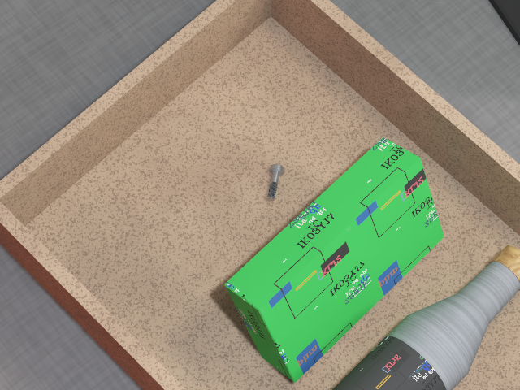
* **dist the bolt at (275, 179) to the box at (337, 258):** 12.3 cm
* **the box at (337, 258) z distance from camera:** 91.5 cm
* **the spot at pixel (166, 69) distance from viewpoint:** 99.8 cm
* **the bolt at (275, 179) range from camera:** 101.6 cm
